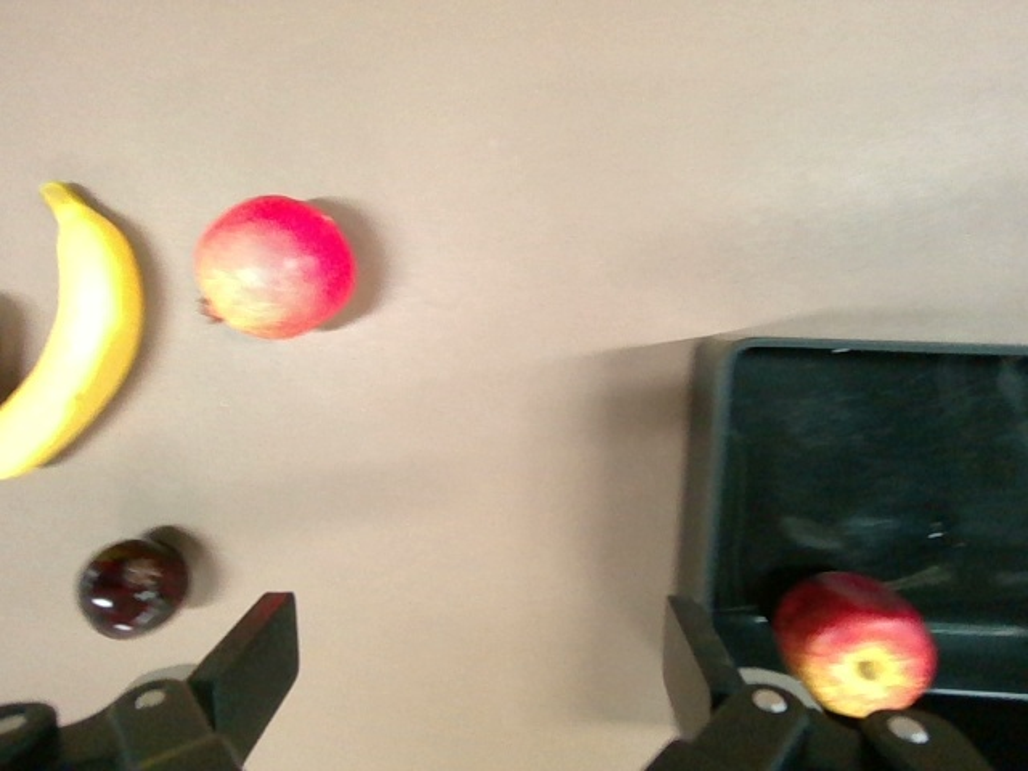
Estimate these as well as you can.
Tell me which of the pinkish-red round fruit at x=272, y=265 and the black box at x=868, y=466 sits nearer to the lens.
The pinkish-red round fruit.
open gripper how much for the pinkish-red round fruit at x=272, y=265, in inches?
About 3.1 in.
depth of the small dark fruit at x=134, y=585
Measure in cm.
Roughly 37.1 cm.
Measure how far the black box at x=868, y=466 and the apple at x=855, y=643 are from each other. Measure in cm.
Close to 10.4 cm.
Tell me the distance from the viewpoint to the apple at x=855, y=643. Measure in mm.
321 mm or so.
